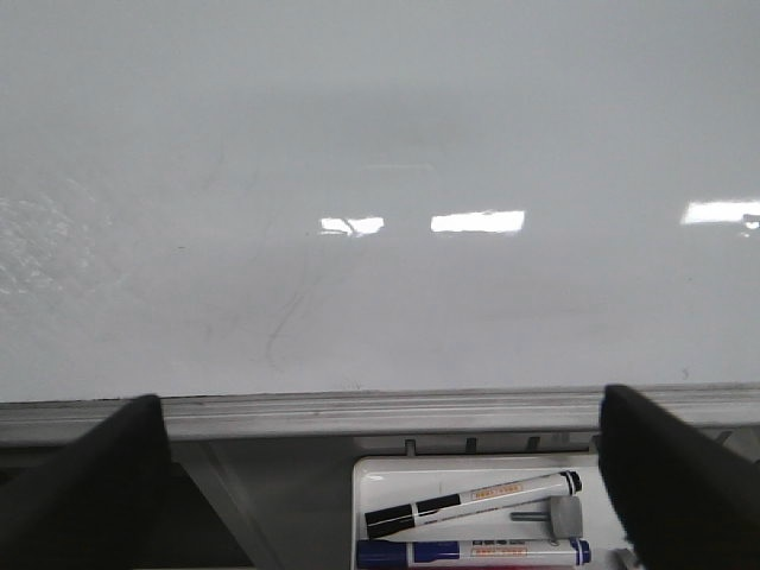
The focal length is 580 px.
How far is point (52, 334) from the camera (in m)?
0.27
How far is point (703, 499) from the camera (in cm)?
8.2
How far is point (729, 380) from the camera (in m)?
0.26
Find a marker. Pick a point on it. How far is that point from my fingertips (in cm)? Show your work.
Where the fingertips would meet: pixel (388, 430), depth: about 11.7 cm
Marker: pixel (563, 483), depth: about 38.4 cm
Forward = object depth - fingertip depth = 38.4 - 11.7 = 26.7 cm
Right of the fingertips: about 11.6 cm
Down from the fingertips: about 10.7 cm
Distance = sqrt(forward^2 + right^2 + down^2) = sqrt(26.7^2 + 11.6^2 + 10.7^2) = 31.0 cm
